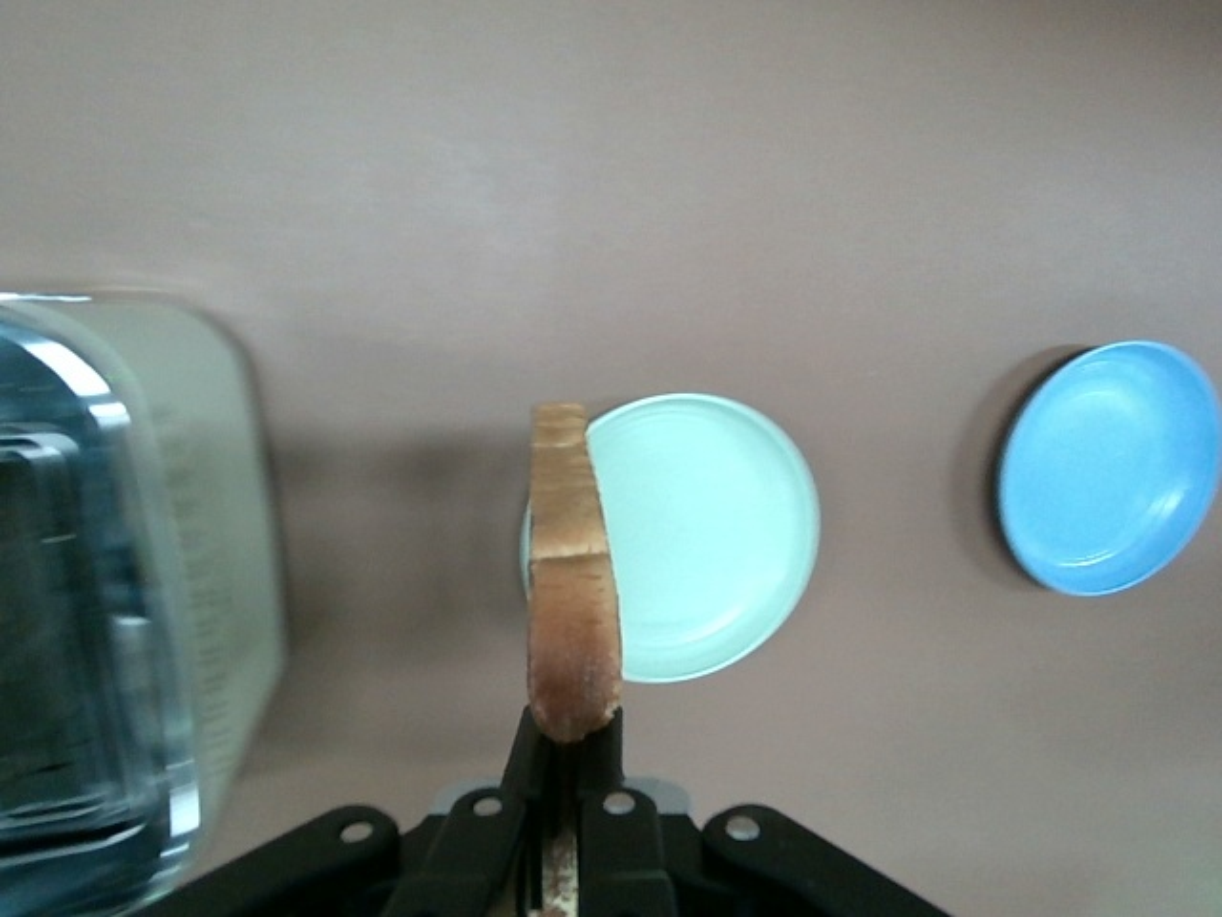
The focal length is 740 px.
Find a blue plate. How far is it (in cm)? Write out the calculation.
Location: (1110, 459)
Endpoints: (1109, 346), (1109, 593)
Size in the image = 593 - 346 = 247 px
True size ≈ 19.4 cm
Depth = focal length × true size / size in the image = 740 × 19.4 / 247 = 58.1 cm
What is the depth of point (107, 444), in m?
0.260
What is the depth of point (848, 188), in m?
0.487
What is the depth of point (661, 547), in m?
0.507
